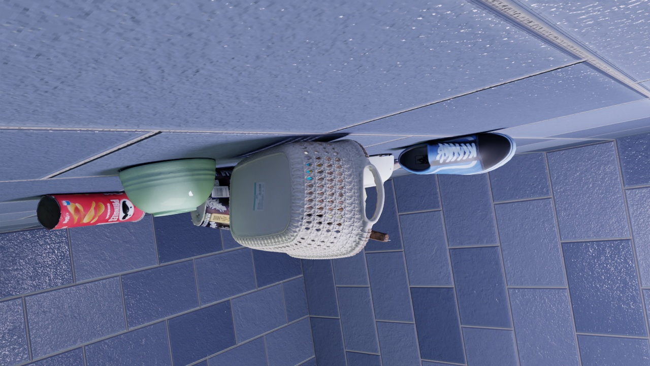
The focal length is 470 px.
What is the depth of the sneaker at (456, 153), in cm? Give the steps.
Opposite edges: (401, 168), (515, 147)
Physical size across the view ~ 24.5 cm
Apparent size = sqrt((515 - 401)**2 + (168 - 147)**2) = 116 px
Distance = focal length * physical size / apparent size = 470 * 24.5 / 116 = 99.3 cm
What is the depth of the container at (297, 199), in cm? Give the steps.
Opposite edges: (229, 199), (384, 199)
Physical size across the view ~ 24.2 cm
Apparent size = 384 - 229 = 155 px
Distance = focal length * physical size / apparent size = 470 * 24.2 / 155 = 73.4 cm
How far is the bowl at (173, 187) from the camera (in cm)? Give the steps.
Opposite edges: (123, 189), (215, 176)
Physical size across the view ~ 14.8 cm
Apparent size = sqrt((215 - 123)**2 + (189 - 176)**2) = 93 px
Distance = focal length * physical size / apparent size = 470 * 14.8 / 93 = 74.8 cm
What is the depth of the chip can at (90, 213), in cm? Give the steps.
Opposite edges: (37, 220), (145, 212)
Physical size across the view ~ 23.0 cm
Apparent size = sqrt((145 - 37)**2 + (220 - 212)**2) = 108 px
Distance = focal length * physical size / apparent size = 470 * 23.0 / 108 = 100.1 cm
